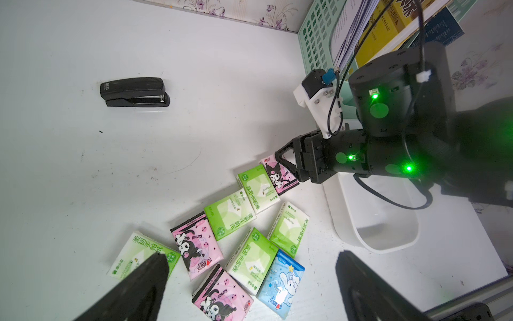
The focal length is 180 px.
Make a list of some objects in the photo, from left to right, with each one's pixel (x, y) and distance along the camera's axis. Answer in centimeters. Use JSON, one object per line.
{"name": "black stapler", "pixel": [139, 92], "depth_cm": 31.4}
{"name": "green tissue pack", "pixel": [139, 247], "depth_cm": 24.5}
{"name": "pink tissue pack", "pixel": [199, 249], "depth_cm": 26.3}
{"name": "pink tissue pack", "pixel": [220, 297], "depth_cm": 25.0}
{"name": "green tissue pack", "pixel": [226, 215], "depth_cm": 29.0}
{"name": "green tissue pack", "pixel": [249, 265], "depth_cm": 27.3}
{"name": "green tissue pack", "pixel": [261, 194], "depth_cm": 31.8}
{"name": "blue tissue pack", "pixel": [278, 289], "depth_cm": 27.2}
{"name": "green tissue pack", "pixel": [287, 232], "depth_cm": 30.6}
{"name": "green plastic basket", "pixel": [315, 33], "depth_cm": 47.9}
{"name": "yellow book", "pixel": [400, 21], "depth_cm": 38.5}
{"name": "dark blue book", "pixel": [443, 28], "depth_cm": 45.7}

